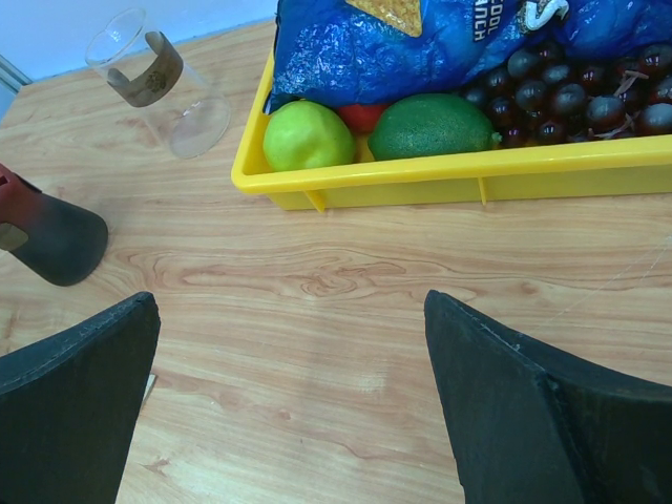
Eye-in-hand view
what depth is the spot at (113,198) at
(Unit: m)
0.506 metres

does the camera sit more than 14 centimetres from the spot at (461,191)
yes

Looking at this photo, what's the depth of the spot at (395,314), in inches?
12.6 inches

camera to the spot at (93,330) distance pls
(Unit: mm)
101 millimetres

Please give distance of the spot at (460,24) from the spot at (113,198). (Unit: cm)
41.0 centimetres

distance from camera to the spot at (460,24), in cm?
29.1 centimetres

